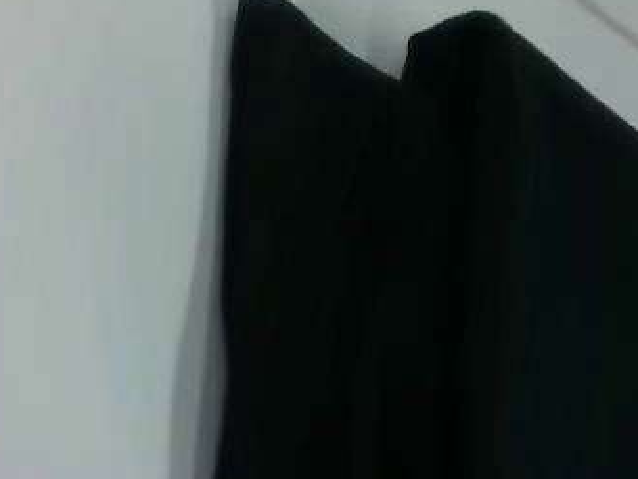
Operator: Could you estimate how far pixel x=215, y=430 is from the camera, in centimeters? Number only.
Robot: 21.9
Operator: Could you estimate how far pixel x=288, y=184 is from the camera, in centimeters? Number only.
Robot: 25.1
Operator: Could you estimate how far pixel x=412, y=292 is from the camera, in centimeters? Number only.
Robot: 25.1
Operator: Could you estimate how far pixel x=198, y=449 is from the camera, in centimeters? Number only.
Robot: 21.5
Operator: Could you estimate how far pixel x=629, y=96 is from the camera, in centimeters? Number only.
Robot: 37.9
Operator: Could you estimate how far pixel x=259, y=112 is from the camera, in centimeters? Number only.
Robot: 25.5
